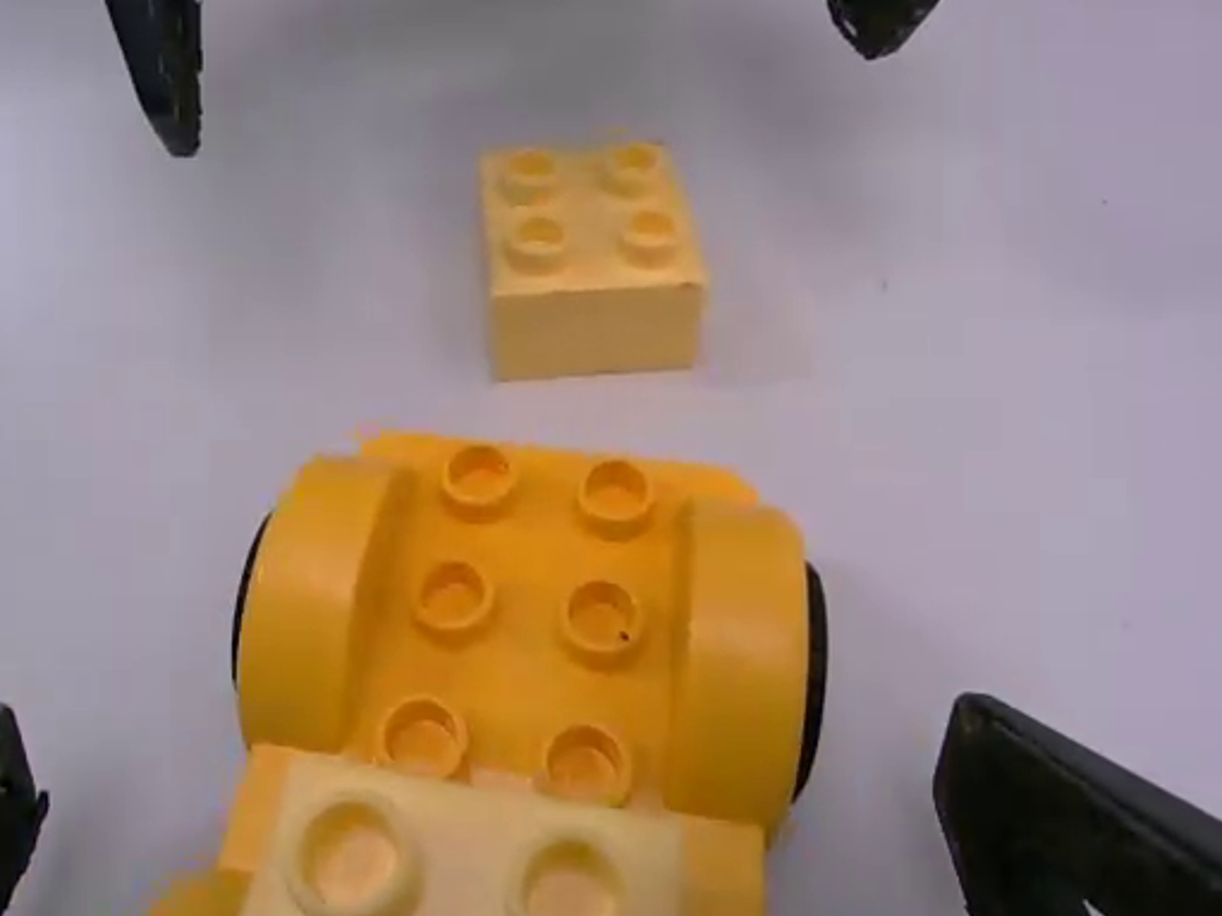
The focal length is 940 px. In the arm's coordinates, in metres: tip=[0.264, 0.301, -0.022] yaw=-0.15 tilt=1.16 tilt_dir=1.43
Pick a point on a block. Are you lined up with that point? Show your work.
Block: at (596, 269)
Where the gripper would land if lowered straight down: (485, 756)
Error right in the image ≈ 0.018 m
Error up in the image ≈ 0.071 m
Image right, in the arm's axes = (cos(yaw), sin(yaw)) = (cos(-0.15), sin(-0.15)) = (0.989, -0.149)
Image up, in the arm's axes = (-sin(yaw), cos(yaw)) = (0.149, 0.989)
Move = error right × image right + error up × image up = 0.018 × (0.989, -0.149) + 0.071 × (0.149, 0.989) = (0.028, 0.068) m
Target = tip + move = (0.264, 0.301) + (0.028, 0.068) = (0.292, 0.369) m
Distance to move = √(0.028² + 0.068²) = 0.074 m
Lined up (within 0.02 m)? 0.074 ≥ 0.02, so no
